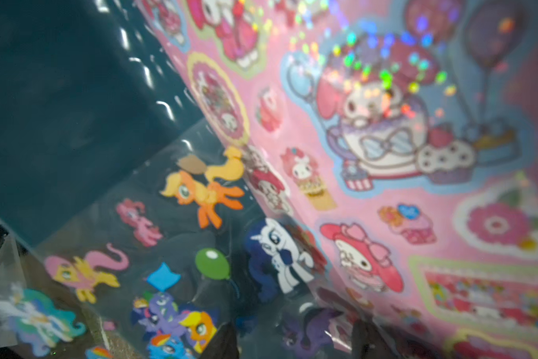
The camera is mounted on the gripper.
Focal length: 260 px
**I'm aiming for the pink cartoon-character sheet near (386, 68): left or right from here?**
right

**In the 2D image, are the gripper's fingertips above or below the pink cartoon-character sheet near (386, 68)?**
below

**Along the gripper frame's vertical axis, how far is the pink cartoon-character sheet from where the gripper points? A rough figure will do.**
8cm up

